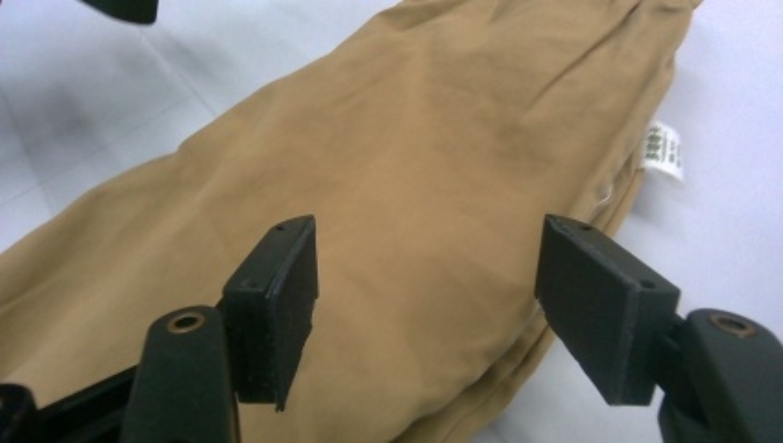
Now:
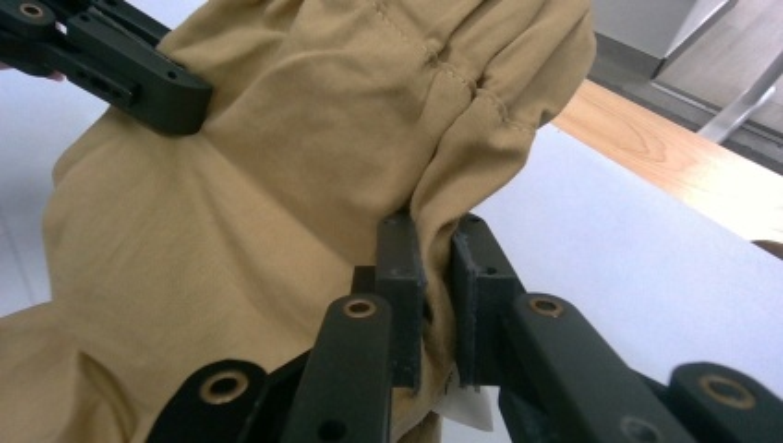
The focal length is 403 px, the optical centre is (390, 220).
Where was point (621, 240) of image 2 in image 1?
out of view
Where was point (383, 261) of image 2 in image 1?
on the gripper
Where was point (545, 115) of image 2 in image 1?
moved
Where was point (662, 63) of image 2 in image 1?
out of view
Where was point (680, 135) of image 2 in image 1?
out of view
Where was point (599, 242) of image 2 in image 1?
out of view
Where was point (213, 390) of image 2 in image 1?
on the gripper
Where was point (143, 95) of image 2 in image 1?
out of view
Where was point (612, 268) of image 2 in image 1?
out of view
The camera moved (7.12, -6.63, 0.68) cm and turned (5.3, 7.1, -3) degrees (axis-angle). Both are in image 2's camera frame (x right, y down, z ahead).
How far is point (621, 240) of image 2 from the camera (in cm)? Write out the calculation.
In image 1: out of view, so can't triangulate
Depth ≈ 21.8 cm
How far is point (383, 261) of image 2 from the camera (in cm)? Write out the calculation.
In image 1: it moves with the camera, so can't triangulate
Depth ≈ 8.1 cm
